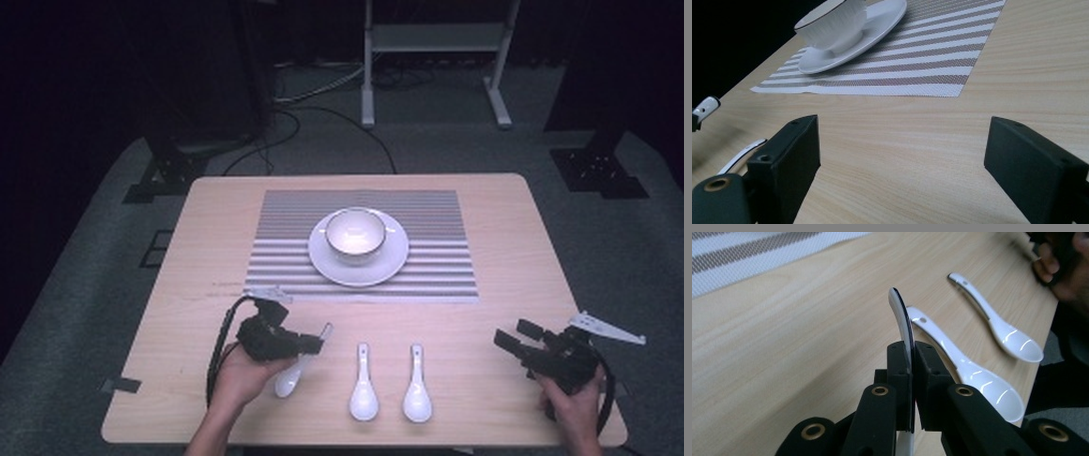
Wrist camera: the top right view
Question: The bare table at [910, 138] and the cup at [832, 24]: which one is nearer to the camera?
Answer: It looks like the bare table is nearer.

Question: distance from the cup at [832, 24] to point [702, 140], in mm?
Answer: My estimate is 320mm.

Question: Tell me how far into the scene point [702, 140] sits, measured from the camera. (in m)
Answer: It's 0.398m away.

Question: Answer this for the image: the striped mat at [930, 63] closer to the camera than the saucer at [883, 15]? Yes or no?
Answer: yes

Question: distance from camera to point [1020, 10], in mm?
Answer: Around 225mm.

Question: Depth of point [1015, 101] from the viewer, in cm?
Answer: The depth is 15.3cm.

